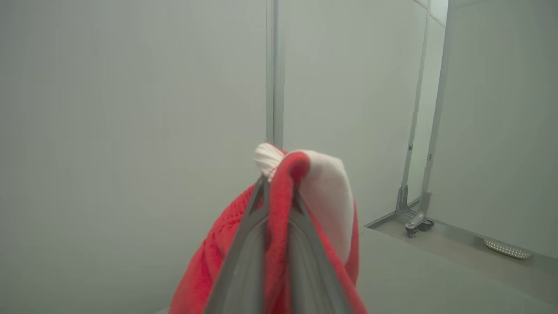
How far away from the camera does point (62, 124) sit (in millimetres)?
390

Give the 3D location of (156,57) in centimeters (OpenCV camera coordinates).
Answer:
(-26.8, -24.2, 46.3)

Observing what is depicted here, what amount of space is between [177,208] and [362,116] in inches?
30.51

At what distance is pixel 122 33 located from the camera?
41.6 cm

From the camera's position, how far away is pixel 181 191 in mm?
552

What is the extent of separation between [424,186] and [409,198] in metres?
0.213

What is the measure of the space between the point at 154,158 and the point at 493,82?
4.169 ft

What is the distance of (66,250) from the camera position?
1.399 feet

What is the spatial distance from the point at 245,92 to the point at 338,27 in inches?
16.75

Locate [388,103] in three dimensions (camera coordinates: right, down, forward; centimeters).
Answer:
(50.7, -29.3, 97.9)

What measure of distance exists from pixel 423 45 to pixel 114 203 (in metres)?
1.416

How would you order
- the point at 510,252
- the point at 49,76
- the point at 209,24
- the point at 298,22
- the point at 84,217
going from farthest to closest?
the point at 510,252 > the point at 298,22 > the point at 209,24 > the point at 84,217 > the point at 49,76

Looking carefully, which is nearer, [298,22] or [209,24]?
[209,24]

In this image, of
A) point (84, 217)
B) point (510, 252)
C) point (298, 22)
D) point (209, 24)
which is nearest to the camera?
point (84, 217)

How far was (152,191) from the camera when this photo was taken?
20.08 inches

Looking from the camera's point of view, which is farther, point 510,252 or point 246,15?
point 510,252

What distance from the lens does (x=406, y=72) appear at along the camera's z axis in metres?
1.009

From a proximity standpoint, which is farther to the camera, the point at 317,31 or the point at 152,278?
the point at 317,31

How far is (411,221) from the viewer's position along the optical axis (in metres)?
1.117

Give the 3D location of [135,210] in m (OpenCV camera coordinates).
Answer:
(-0.334, 0.102, 0.495)

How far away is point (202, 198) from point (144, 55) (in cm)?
36.4

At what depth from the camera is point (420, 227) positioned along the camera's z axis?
44.61 inches

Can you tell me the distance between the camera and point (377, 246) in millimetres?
480
